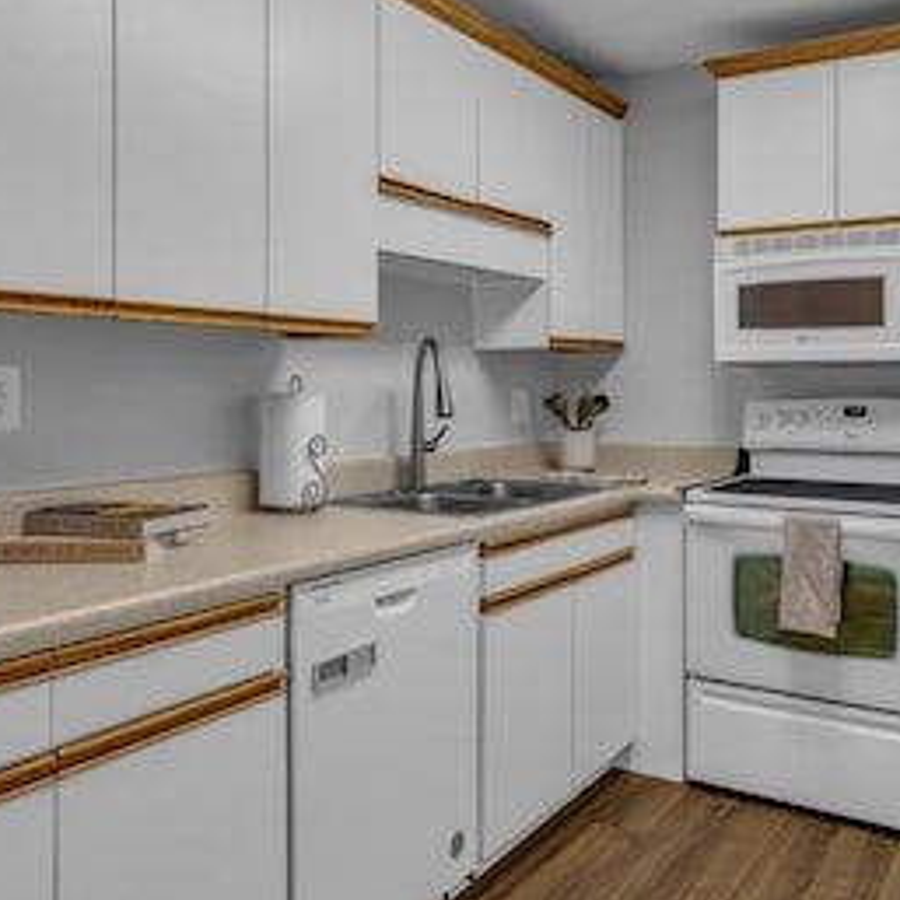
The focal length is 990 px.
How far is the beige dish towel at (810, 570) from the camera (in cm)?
266.4
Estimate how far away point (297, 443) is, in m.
2.33
